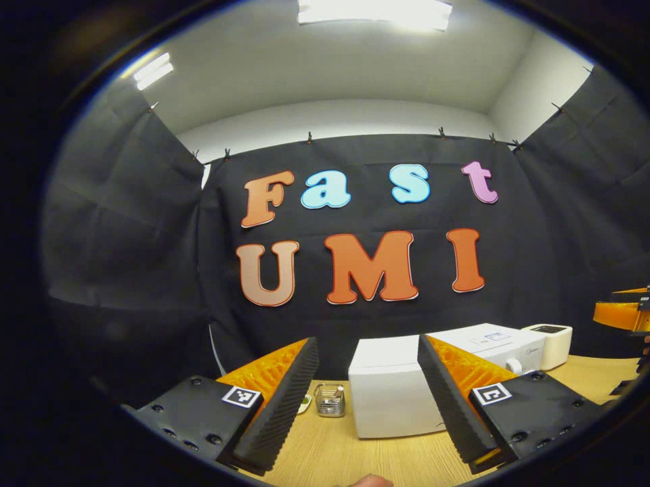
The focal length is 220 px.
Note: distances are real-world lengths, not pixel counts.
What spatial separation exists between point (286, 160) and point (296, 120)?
4.087 feet

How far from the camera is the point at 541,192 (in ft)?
2.34

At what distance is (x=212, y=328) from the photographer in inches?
34.05

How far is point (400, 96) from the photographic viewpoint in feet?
6.04

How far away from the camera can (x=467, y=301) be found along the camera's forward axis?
0.70m

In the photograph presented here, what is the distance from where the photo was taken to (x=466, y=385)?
0.214 feet

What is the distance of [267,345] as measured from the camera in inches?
33.14

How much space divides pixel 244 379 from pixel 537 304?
1142 millimetres

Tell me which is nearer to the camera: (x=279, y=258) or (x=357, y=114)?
(x=279, y=258)

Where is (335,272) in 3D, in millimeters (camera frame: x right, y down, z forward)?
(39, 127, 837)

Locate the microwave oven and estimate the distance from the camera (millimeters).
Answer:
(396, 392), 269 millimeters

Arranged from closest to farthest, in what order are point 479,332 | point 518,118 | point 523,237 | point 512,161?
point 479,332, point 523,237, point 512,161, point 518,118

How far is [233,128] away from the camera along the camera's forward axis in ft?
6.57

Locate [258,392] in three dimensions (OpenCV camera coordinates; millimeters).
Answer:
(-35, 77, 75)

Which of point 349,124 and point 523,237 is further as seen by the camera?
point 349,124

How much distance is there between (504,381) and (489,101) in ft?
10.44

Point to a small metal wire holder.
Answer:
(330, 400)

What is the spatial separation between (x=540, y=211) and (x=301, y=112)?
2.34m

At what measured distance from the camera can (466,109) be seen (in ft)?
5.80
